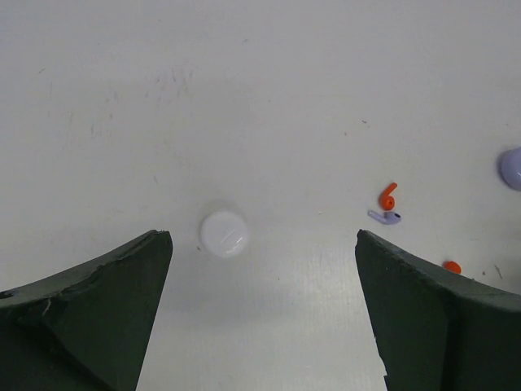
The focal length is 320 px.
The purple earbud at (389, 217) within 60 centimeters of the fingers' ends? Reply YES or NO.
YES
